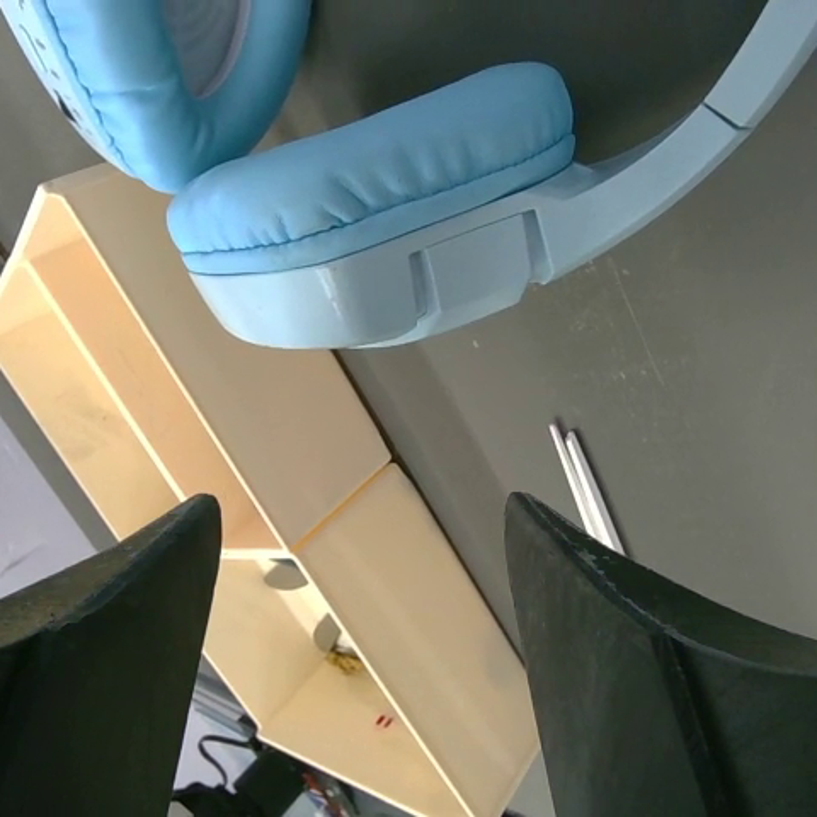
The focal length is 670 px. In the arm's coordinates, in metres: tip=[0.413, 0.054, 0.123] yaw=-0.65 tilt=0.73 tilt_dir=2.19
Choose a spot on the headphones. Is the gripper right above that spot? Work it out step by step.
Headphones: pixel (390, 228)
Where the gripper would land: (582, 320)
Gap right in the image ≈ -0.011 m
Gap up in the image ≈ 0.054 m
Image right, in the arm's axes = (cos(yaw), sin(yaw)) = (cos(-0.65), sin(-0.65)) = (0.796, -0.605)
Image up, in the arm's axes = (-sin(yaw), cos(yaw)) = (0.605, 0.796)
Move = gap right * image right + gap up * image up = -0.011 * (0.796, -0.605) + 0.054 * (0.605, 0.796) = (0.024, 0.050) m
Target = tip + move = (0.413, 0.054) + (0.024, 0.050) = (0.437, 0.104) m
Distance to move = sqrt(0.024^2 + 0.050^2) = 0.055 m
Lined up (within 0.02 m)? 0.055 >= 0.02, so no
